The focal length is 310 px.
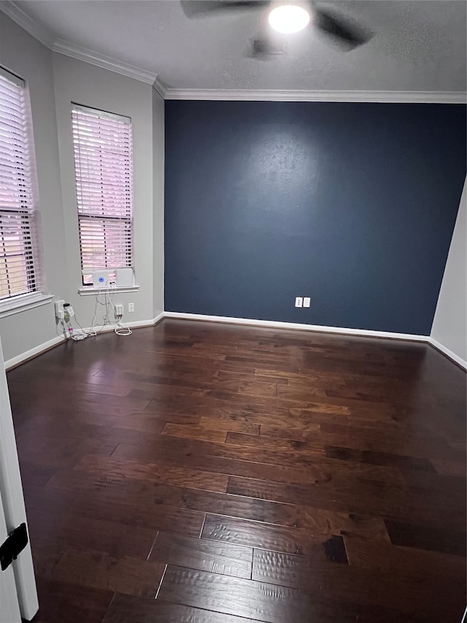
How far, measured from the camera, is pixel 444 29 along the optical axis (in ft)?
7.09

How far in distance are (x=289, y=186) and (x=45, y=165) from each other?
2.48 metres

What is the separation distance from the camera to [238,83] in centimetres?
320

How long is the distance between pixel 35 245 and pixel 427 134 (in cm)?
410

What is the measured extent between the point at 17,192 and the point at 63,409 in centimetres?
183

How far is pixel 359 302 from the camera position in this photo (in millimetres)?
3764

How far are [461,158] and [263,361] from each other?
9.94 feet

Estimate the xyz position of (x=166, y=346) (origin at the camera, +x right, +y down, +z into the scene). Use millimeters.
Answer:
(-697, 362, 3168)

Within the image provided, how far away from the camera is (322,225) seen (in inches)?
143

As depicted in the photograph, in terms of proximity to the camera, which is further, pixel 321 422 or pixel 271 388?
pixel 271 388

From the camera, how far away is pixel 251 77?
3043 millimetres

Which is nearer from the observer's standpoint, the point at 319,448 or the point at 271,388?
the point at 319,448

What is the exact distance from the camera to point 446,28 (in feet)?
7.04

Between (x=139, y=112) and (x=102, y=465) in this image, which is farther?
(x=139, y=112)

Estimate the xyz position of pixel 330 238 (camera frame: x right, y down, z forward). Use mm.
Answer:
(1161, -869, 3654)

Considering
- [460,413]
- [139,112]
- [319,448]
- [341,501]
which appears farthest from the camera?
[139,112]

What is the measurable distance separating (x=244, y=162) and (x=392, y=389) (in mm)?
2870

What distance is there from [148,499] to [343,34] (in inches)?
129

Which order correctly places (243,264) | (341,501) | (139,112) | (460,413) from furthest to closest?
(243,264), (139,112), (460,413), (341,501)

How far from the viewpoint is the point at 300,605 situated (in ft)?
3.37

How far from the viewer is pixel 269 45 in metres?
2.48

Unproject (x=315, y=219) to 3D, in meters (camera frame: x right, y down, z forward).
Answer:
(0.97, -1.09, 3.64)

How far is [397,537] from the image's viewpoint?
4.20 ft
